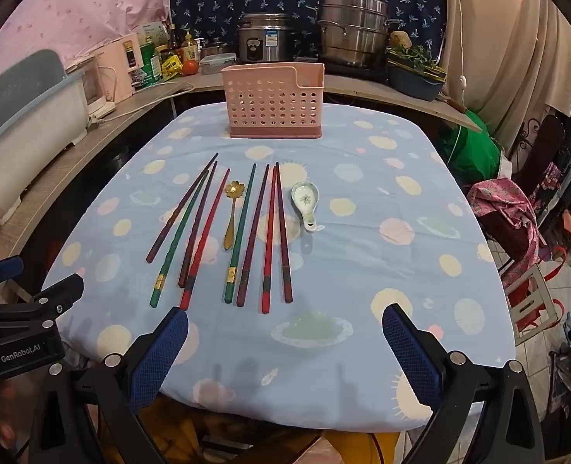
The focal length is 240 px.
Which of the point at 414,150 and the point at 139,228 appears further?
the point at 414,150

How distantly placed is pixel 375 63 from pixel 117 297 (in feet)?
3.468

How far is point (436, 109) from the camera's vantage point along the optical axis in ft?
2.042

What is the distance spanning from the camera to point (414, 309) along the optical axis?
218 mm

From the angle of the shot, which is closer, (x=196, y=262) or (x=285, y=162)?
(x=196, y=262)

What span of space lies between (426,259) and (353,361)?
15.7cm

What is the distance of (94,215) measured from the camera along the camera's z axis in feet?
1.052

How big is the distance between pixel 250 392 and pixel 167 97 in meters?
0.682

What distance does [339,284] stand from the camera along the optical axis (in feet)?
0.793

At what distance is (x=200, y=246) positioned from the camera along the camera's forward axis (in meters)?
0.273

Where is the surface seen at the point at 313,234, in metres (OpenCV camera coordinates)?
(0.033, 0.003, 0.287)

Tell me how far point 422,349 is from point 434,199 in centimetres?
33.9

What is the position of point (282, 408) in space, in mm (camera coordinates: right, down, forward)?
(-3, 148, 163)

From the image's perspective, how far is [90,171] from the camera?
1.773 ft

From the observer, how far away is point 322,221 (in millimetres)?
300

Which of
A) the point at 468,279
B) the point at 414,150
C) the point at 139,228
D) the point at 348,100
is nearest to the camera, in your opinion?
the point at 468,279

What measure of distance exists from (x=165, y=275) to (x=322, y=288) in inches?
6.92

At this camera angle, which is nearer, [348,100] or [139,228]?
[139,228]

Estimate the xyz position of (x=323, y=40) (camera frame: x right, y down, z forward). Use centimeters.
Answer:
(14.7, -75.2, 70.9)

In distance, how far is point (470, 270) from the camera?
9.63 inches

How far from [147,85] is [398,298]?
104.5 cm

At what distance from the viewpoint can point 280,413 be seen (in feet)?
0.526

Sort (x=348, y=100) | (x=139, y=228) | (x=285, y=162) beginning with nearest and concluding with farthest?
(x=139, y=228), (x=285, y=162), (x=348, y=100)
